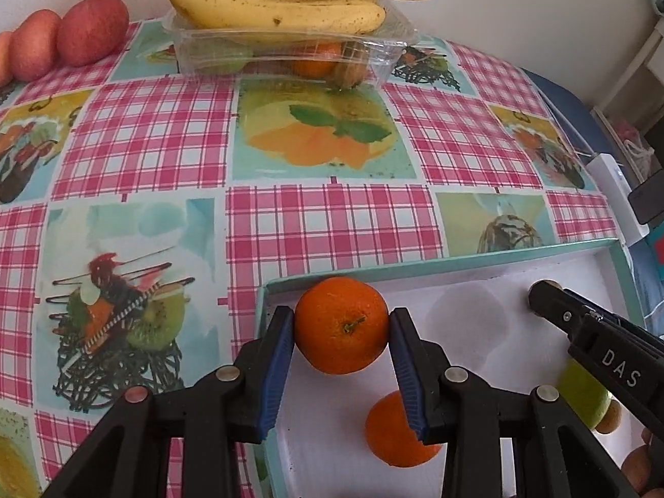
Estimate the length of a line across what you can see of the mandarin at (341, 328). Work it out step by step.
Physical size ≈ 3.7 cm
Edges: (341, 276), (341, 374)
Size in pixels = 374 - 276 = 98 px
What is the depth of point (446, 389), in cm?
6.9
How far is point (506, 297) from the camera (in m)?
0.17
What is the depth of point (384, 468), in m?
0.12
